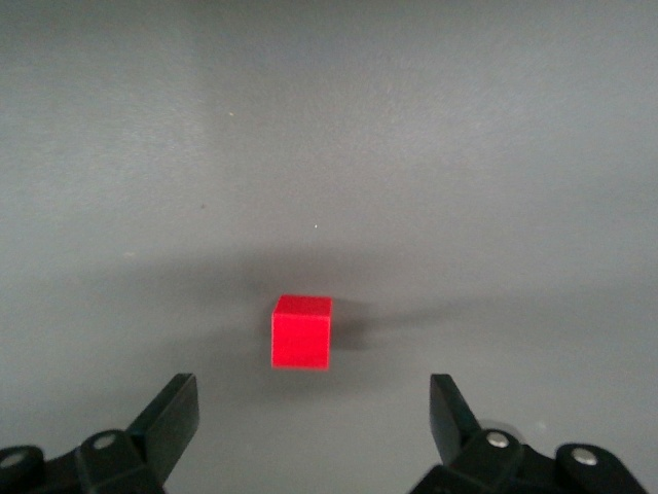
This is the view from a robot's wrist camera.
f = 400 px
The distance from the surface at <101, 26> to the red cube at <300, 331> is 221mm.
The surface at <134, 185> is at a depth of 257mm.
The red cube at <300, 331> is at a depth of 236mm.
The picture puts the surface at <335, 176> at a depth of 255mm.
